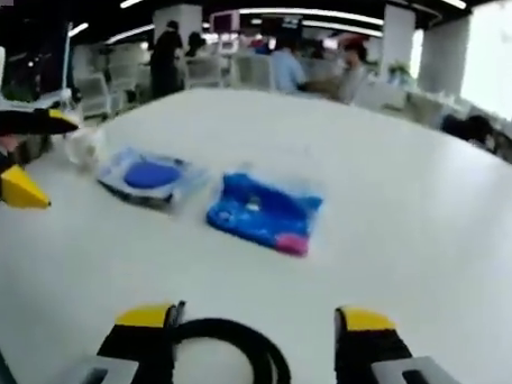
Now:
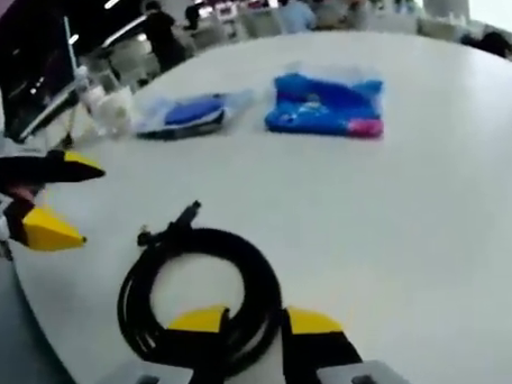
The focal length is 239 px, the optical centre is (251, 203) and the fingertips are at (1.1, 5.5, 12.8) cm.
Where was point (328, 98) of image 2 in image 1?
[268, 204]
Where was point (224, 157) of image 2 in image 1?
[162, 243]
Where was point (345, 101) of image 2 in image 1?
[283, 211]
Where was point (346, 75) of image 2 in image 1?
[293, 184]
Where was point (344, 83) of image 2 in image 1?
[287, 193]
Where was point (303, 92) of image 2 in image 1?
[248, 193]
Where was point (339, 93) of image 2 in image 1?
[280, 201]
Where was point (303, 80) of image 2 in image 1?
[249, 183]
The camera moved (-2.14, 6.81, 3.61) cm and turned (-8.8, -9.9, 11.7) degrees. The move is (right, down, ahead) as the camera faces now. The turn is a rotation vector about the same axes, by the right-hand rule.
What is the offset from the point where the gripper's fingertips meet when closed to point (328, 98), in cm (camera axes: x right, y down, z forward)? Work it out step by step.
In image 1: (268, 204)
Lens distortion: too large to triangulate
Estimated depth ≈ 24.5 cm
Right of the camera ≈ 8.8 cm
Down from the camera ≈ -12.1 cm
Offset = (right, down, depth) - fingertips = (8.8, -12.1, 24.5) - (1.1, 5.5, 12.8) = (7.7, -17.6, 11.7) cm
Is that point where the fingertips would close? no
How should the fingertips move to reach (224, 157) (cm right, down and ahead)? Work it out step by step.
In image 1: (162, 243)
Lens distortion: too large to triangulate
Estimated depth ≈ 24.8 cm
Right of the camera ≈ -2.9 cm
Down from the camera ≈ -4.9 cm
Offset = (right, down, depth) - fingertips = (-2.9, -4.9, 24.8) - (1.1, 5.5, 12.8) = (-4.0, -10.4, 12.0) cm
Is that point where the fingertips would close? no
